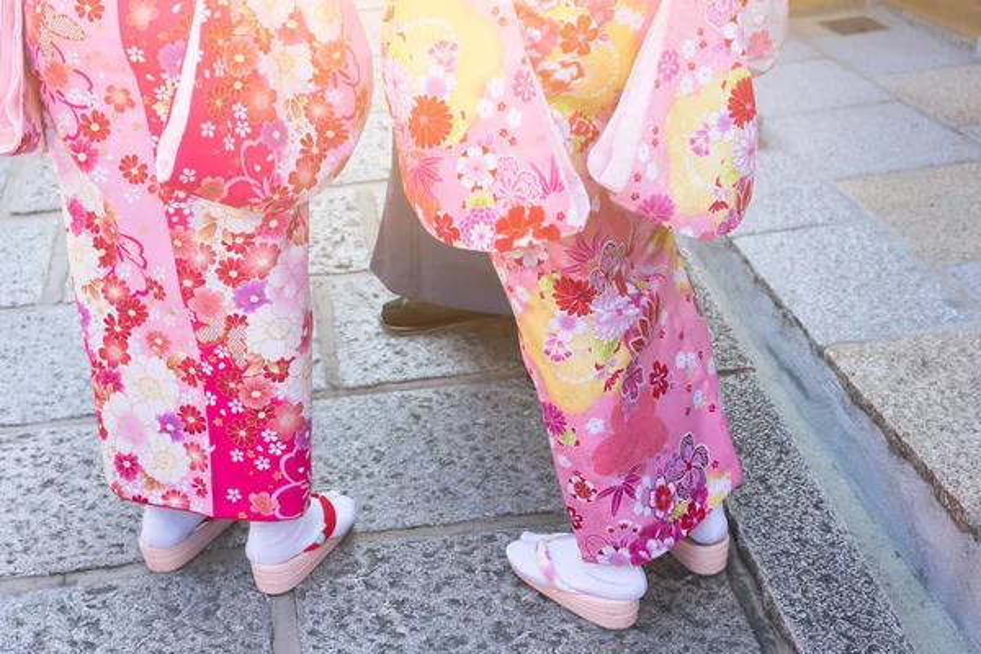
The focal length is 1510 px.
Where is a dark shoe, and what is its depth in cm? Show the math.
Pixel: (424, 318)
Opposite edges: (381, 316), (497, 318)
Span in pixels = sqrt((497 - 381)^2 + (318 - 316)^2) = 116 px
True span ≈ 22.9 cm
Depth = focal length * true span / span in pixels = 1510 * 22.9 / 116 = 298.1 cm
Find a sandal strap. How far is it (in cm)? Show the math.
Pixel: (548, 564)
Opposite edges: (540, 538), (561, 591)
Span in pixels = sqrt((561 - 540)^2 + (591 - 538)^2) = 57 px
True span ≈ 8.6 cm
Depth = focal length * true span / span in pixels = 1510 * 8.6 / 57 = 227.8 cm
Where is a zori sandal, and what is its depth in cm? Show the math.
Pixel: (571, 595)
Opposite edges: (509, 548), (630, 627)
Span in pixels = sqrt((630 - 509)^2 + (627 - 548)^2) = 145 px
True span ≈ 21.6 cm
Depth = focal length * true span / span in pixels = 1510 * 21.6 / 145 = 224.9 cm
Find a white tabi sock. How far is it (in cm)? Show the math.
Pixel: (296, 532)
Opposite edges: (246, 555), (355, 507)
Span in pixels = sqrt((355 - 246)^2 + (555 - 507)^2) = 119 px
True span ≈ 18.4 cm
Depth = focal length * true span / span in pixels = 1510 * 18.4 / 119 = 233.5 cm
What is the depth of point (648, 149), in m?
1.946
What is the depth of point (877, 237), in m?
3.008
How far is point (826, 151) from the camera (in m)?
3.490
